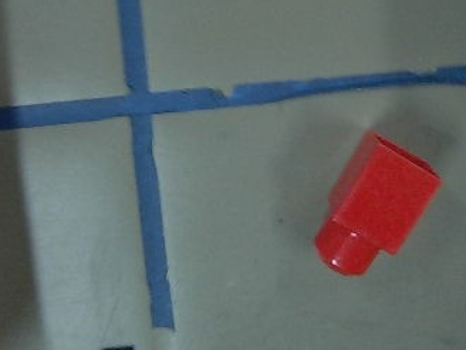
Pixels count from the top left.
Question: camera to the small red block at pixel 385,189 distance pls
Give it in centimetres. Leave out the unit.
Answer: 27

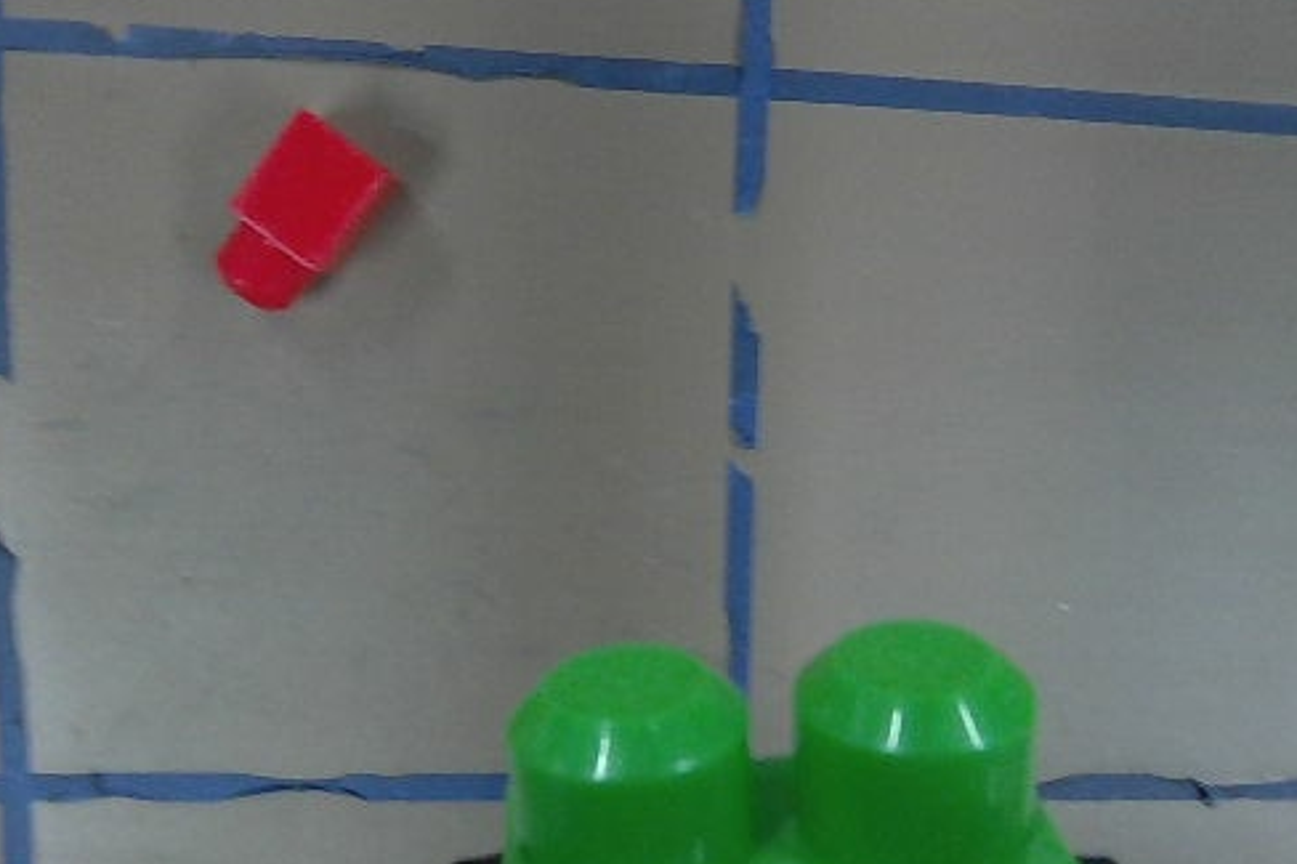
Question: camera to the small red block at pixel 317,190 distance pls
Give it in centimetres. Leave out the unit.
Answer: 36

